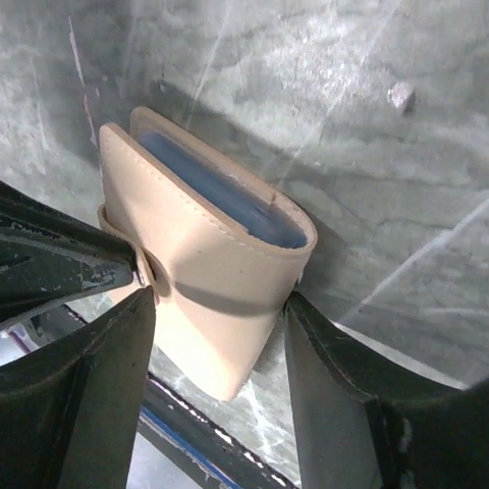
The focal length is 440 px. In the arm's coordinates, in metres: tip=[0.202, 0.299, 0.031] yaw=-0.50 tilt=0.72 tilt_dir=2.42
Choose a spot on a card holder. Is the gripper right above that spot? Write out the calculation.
Card holder: pixel (221, 234)
Spot straight below the gripper: (217, 297)
Offset right in the image ≈ 0.005 m
Offset up in the image ≈ 0.031 m
Image right, in the arm's axes = (cos(yaw), sin(yaw)) = (cos(-0.50), sin(-0.50)) = (0.878, -0.479)
Image up, in the arm's axes = (-sin(yaw), cos(yaw)) = (0.479, 0.878)
Move = offset right × image right + offset up × image up = 0.005 × (0.878, -0.479) + 0.031 × (0.479, 0.878) = (0.019, 0.025) m
Goal = tip + move = (0.202, 0.299) + (0.019, 0.025) = (0.221, 0.324) m
Length of the move = √(0.019² + 0.025²) = 0.031 m
Lined up (within 0.02 m)? 0.031 ≥ 0.02, so no
